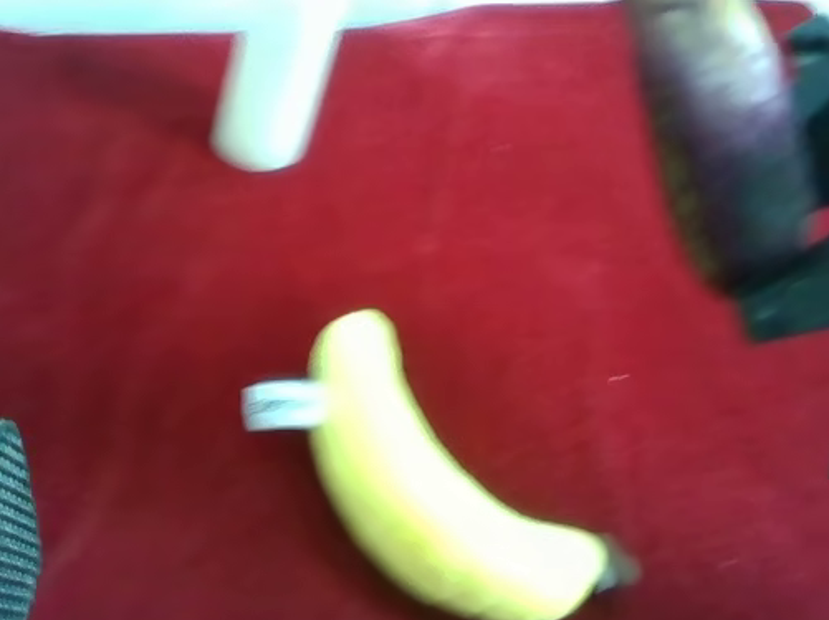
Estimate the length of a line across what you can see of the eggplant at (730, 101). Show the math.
Real size ≈ 4.2 cm
Edge pixels: (650, 122), (789, 87)
Size in the image = √((789 − 650)² + (122 − 87)²) = 143 px
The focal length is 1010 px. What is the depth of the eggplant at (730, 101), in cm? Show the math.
Depth = focal length × real size ÷ size in the image = 1010 × 4.2 ÷ 143 = 29.7 cm
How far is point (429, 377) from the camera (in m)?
0.53
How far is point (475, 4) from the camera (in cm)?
79.0
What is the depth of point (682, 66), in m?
0.30
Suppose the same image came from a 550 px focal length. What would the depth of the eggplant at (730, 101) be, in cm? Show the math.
Depth = focal length × real size ÷ size in the image = 550 × 4.2 ÷ 143 = 16.2 cm
